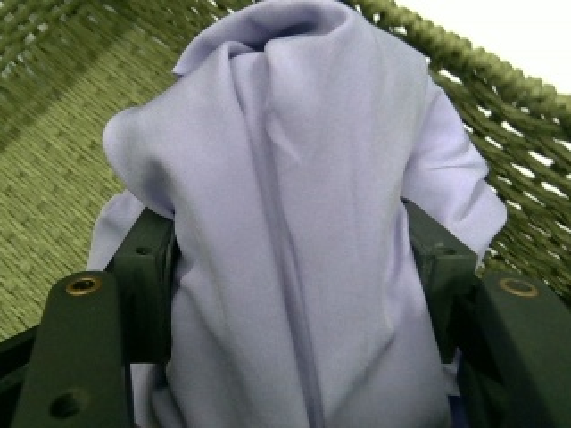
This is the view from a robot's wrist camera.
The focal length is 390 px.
Guess how far the point at 27,236 is from the lens. Use millimeters.
Answer: 222 mm
Estimate the distance between the camera and the point at 354,296. Use millimeters.
Answer: 75 mm
Judging from the image, how far is the point at 329,268 from the point at 502,243 in millimeters?
Answer: 159 mm
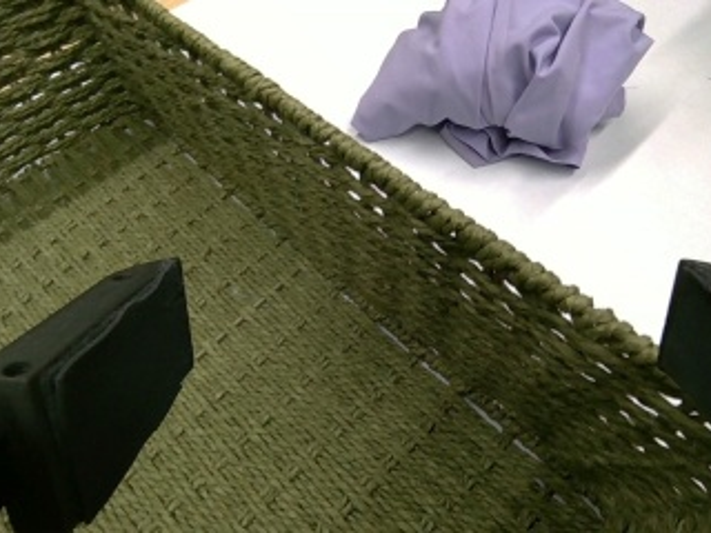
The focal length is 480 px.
Guess how far the point at 394,409 is from the lens. Use millimeters.
Answer: 222 mm
Estimate the distance between the camera and the point at 703,114. Use millimeters.
Answer: 301 mm
Judging from the image, how far is the point at 394,409 from the point at 209,234 in millimeters?
Answer: 147 mm
